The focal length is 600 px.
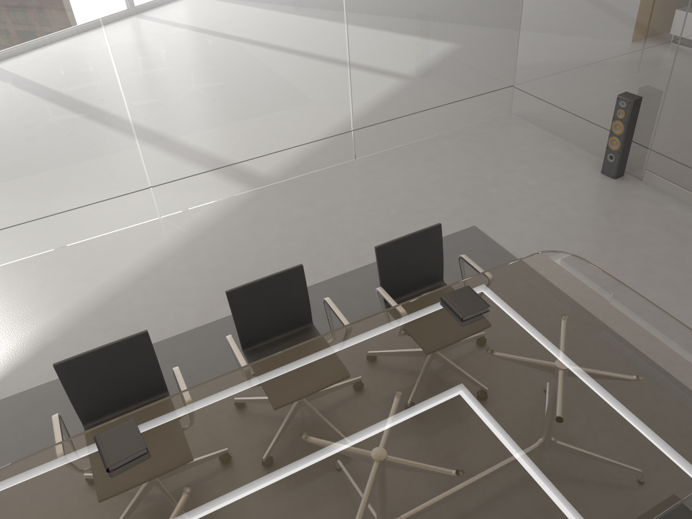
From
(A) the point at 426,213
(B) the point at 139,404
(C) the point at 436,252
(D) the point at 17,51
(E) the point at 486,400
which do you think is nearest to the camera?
(E) the point at 486,400

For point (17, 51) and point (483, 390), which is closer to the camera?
point (483, 390)

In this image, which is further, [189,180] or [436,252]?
[189,180]

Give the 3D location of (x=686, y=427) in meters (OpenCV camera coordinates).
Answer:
(1.29, 0.64, 2.27)

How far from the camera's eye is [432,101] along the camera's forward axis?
578 centimetres

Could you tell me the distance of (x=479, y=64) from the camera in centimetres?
581

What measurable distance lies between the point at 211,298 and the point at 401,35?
9.37ft

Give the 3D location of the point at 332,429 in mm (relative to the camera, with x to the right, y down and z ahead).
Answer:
(-55, 671, 2365)

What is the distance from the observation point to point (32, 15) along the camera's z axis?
3.93 m

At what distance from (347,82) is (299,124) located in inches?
21.8

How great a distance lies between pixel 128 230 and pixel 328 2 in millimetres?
2474

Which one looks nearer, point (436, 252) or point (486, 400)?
point (486, 400)

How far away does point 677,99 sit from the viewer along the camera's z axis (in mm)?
4526

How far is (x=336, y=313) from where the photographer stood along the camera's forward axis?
3.02m

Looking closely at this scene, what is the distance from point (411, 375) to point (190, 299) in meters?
2.15

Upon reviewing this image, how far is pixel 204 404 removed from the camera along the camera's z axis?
8.23 ft

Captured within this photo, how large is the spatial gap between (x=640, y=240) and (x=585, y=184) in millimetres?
852

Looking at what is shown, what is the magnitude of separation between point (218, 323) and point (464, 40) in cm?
353

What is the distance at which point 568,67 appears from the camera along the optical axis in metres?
5.40

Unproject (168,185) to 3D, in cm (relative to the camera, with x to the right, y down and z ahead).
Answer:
(-148, -62, 498)

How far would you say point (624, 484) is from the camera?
2.10 m

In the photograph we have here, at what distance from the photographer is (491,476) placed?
2156 mm

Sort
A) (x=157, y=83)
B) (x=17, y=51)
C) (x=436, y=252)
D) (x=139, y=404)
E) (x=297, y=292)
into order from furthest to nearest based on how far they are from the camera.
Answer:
(x=157, y=83), (x=17, y=51), (x=436, y=252), (x=297, y=292), (x=139, y=404)
